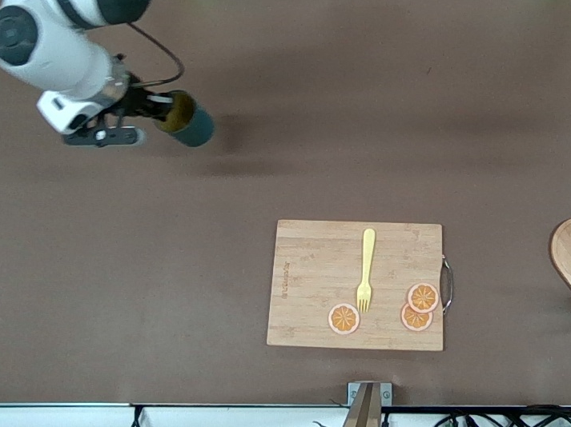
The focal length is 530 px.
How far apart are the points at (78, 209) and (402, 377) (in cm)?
73.6
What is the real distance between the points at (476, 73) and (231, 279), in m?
0.686
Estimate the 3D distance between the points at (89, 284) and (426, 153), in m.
0.729
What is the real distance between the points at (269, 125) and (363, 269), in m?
0.376
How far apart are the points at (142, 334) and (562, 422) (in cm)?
78.7
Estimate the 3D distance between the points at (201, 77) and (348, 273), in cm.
55.5
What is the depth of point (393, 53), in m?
1.212
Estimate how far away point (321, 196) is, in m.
1.098
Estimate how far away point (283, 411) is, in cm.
96.6
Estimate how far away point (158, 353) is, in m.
0.994
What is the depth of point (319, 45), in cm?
122.4
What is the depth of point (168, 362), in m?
0.991
